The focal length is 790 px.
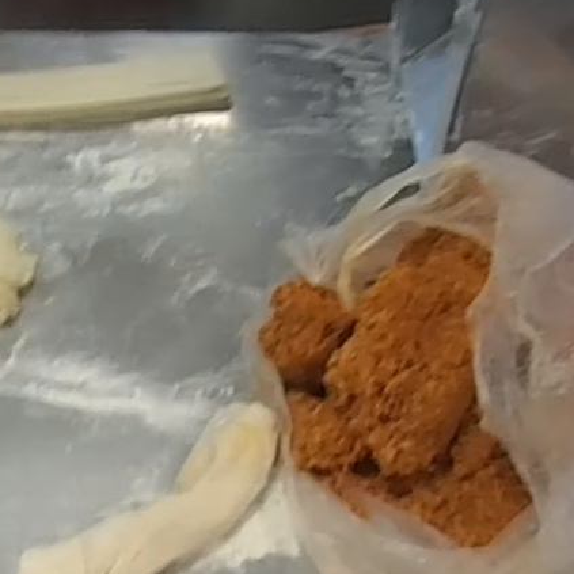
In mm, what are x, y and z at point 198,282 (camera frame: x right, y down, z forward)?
(-90, -4, 799)

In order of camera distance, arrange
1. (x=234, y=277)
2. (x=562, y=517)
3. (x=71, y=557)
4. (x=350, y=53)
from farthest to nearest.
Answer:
(x=350, y=53)
(x=234, y=277)
(x=71, y=557)
(x=562, y=517)

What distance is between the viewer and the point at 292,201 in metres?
0.986

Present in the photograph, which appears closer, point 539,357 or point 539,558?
point 539,558

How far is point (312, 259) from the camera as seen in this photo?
2.080ft

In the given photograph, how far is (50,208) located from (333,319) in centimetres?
40.6

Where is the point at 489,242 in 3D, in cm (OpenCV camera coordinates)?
(13.9, -3.1, 55.8)

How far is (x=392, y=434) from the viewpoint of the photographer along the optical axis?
0.581 meters

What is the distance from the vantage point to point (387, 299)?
0.586 m

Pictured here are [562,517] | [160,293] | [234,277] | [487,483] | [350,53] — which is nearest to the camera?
[562,517]

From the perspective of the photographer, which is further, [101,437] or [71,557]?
[101,437]

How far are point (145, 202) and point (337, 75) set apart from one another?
0.367 m

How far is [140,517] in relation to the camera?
0.555 metres

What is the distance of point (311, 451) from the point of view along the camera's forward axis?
0.615 metres

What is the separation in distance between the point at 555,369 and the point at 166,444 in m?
0.308

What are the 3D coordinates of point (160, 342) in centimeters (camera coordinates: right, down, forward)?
(-11.9, 5.2, 73.4)

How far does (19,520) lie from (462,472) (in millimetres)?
343

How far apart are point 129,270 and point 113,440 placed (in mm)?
210

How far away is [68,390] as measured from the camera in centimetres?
68.6

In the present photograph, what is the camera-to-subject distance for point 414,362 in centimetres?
57.2

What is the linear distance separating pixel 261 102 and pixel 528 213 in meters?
0.554

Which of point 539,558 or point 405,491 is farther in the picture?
point 405,491

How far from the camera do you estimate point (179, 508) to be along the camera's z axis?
56.7cm
